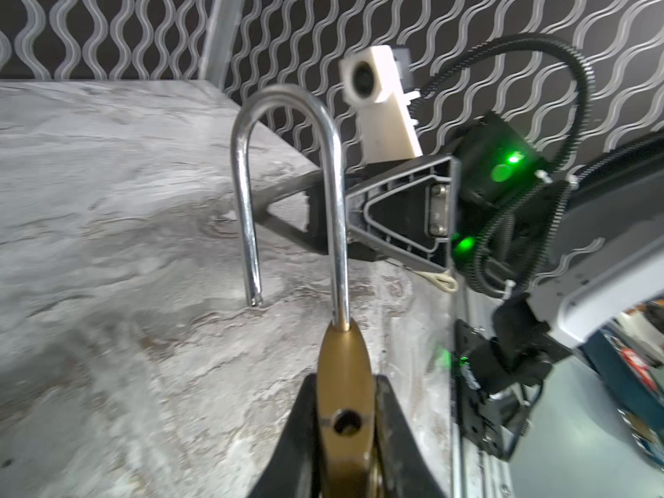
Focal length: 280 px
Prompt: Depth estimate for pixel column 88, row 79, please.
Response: 48.6 cm.

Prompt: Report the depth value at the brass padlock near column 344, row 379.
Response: 8.3 cm.

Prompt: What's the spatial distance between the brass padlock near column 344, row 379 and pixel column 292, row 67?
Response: 69.3 cm.

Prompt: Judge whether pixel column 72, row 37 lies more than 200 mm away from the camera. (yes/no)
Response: Yes.

